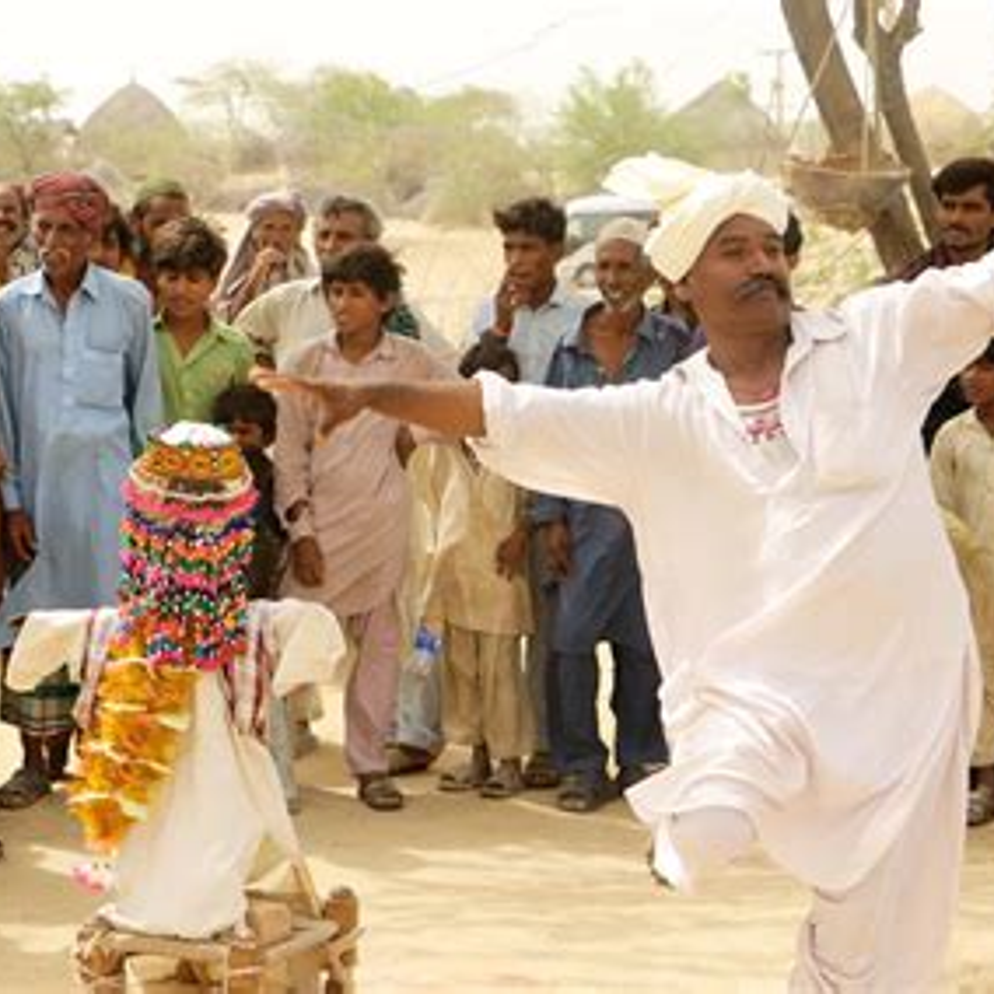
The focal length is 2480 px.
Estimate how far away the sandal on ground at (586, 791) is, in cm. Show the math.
Edge pixels: (555, 794), (612, 794)
Real size ≈ 20.2 cm
Apparent size = 612 - 555 = 57 px
Distance = focal length × real size / apparent size = 2480 × 20.2 / 57 = 878.9 cm
